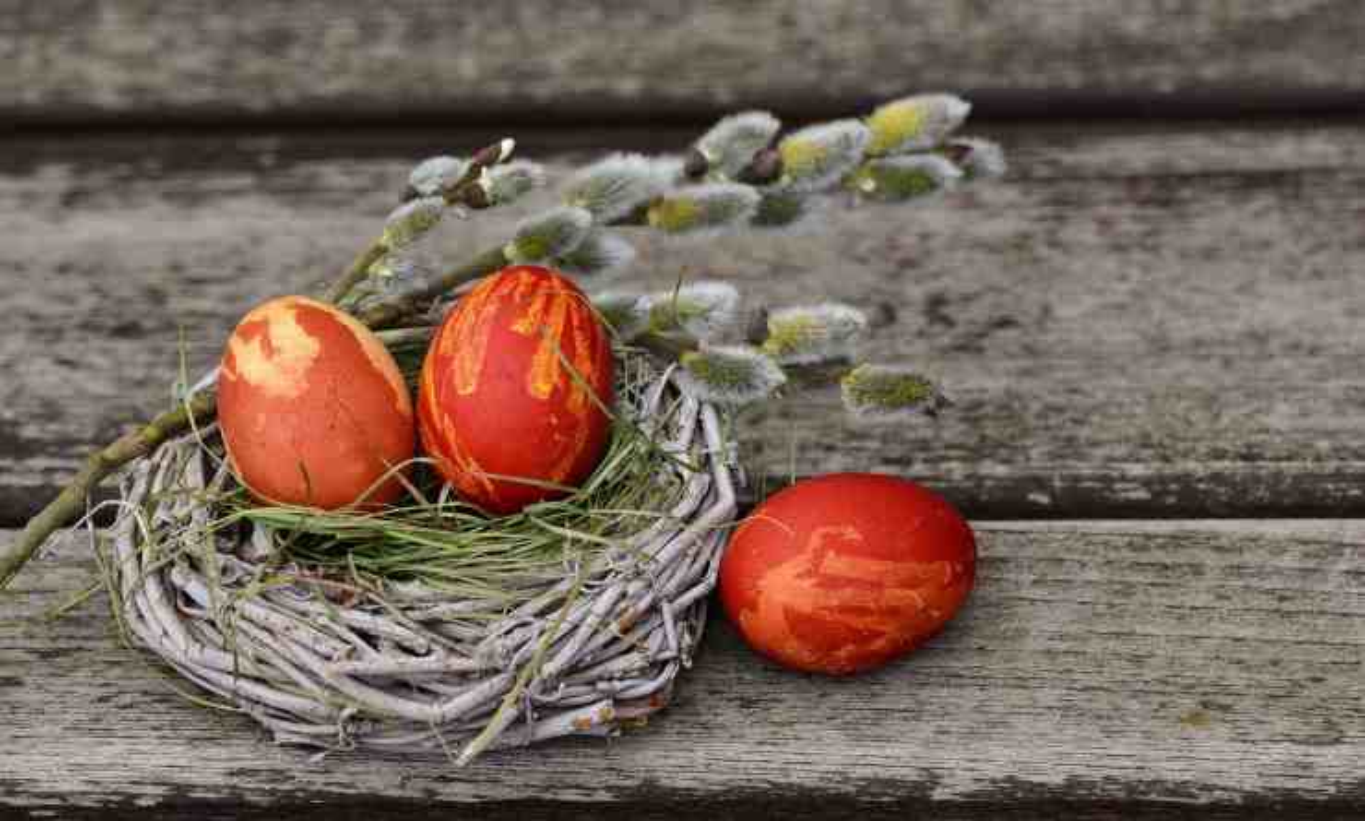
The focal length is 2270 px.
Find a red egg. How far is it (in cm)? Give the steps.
Location: (847, 572)
Edge pixels: (722, 598), (974, 545)
Apparent size = √((974 − 722)² + (598 − 545)²) = 258 px
True size ≈ 5.7 cm
Depth = focal length × true size ÷ apparent size = 2270 × 5.7 ÷ 258 = 50.2 cm
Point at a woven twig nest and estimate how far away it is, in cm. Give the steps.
Location: (423, 628)
Edge pixels: (124, 622), (711, 589)
Apparent size = √((711 − 124)² + (622 − 589)²) = 588 px
True size ≈ 12.8 cm
Depth = focal length × true size ÷ apparent size = 2270 × 12.8 ÷ 588 = 49.4 cm
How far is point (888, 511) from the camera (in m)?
0.500
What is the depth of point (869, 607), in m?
0.493
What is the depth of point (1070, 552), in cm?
54.8
